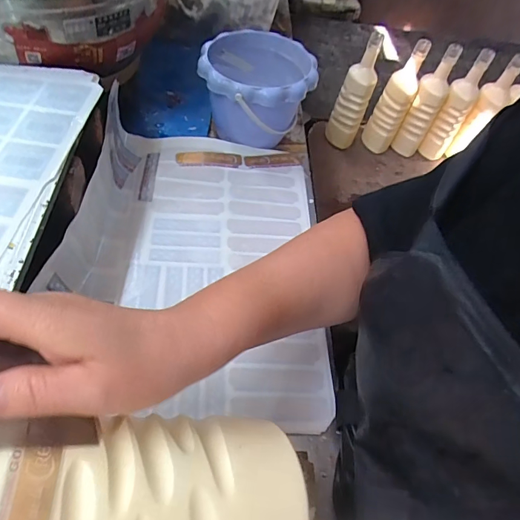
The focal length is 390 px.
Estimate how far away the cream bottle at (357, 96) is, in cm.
95.2
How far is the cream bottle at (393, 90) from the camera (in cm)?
101.4
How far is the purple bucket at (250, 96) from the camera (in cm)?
56.4
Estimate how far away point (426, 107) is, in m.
0.977
